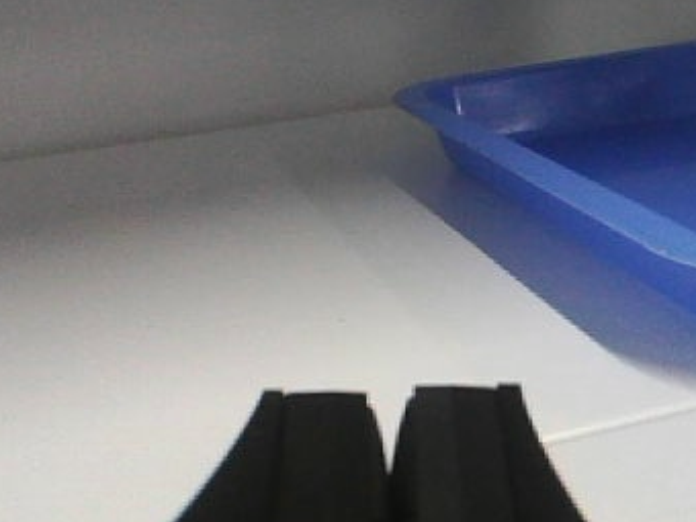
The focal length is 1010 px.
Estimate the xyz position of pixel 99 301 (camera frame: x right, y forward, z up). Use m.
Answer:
(-0.079, 0.326, -0.013)

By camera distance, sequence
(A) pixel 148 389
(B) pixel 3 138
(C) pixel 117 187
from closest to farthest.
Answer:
1. (A) pixel 148 389
2. (C) pixel 117 187
3. (B) pixel 3 138

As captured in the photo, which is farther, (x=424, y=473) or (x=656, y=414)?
(x=656, y=414)

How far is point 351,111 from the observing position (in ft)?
1.854

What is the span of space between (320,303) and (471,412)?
0.656 feet

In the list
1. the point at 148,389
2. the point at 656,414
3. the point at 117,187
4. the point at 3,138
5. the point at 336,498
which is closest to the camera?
the point at 336,498

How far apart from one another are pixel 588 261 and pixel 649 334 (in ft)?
0.175

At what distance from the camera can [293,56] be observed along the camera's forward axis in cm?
54.5

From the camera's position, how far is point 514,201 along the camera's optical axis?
0.364 m

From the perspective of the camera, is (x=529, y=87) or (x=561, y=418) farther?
(x=529, y=87)

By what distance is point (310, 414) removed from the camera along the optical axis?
10.7 centimetres

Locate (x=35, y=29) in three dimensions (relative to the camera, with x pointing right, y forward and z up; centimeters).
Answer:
(-15.5, 50.6, 11.6)

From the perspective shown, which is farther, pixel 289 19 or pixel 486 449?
pixel 289 19

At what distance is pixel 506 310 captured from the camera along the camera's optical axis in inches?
11.31

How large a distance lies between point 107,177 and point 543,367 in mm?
275

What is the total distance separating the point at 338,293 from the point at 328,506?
0.220 metres

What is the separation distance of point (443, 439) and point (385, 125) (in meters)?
0.422

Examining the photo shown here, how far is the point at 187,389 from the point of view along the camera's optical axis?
26.3 centimetres

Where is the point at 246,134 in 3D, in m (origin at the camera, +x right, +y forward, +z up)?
(-0.053, 0.524, 0.066)

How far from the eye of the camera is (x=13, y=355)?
29.3cm

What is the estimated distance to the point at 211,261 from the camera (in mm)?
350

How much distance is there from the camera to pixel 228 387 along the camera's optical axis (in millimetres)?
261

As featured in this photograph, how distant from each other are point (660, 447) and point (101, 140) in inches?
15.30
